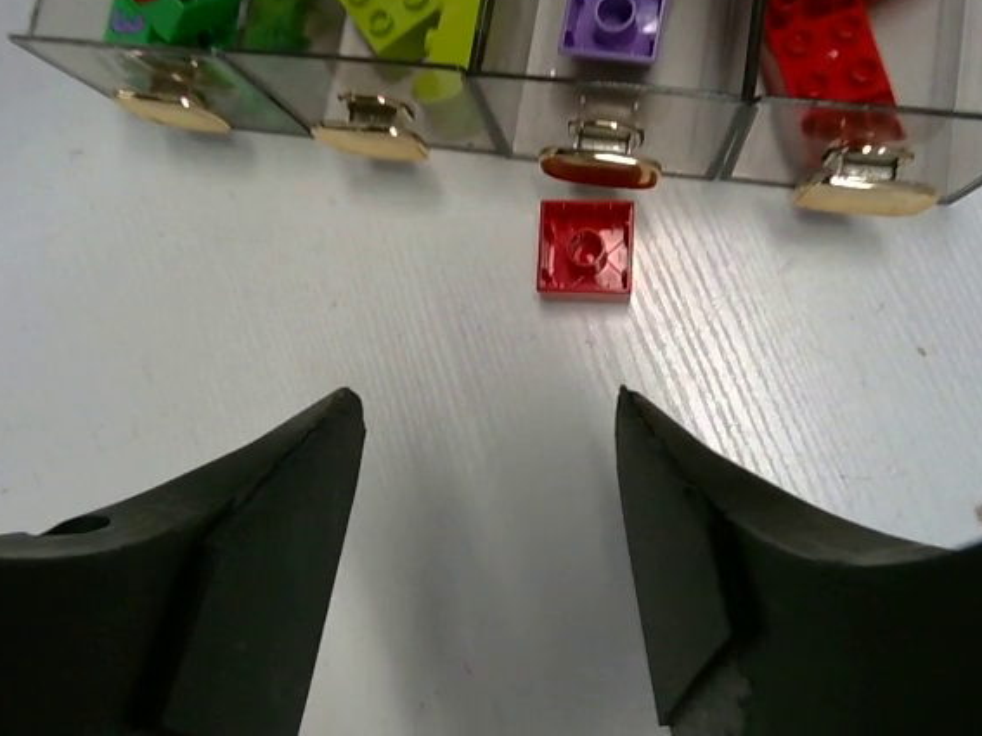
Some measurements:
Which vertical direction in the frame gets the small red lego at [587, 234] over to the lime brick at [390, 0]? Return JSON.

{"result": "up"}

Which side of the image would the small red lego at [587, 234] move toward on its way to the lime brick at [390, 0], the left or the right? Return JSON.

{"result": "left"}

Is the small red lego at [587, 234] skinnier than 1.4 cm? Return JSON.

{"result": false}

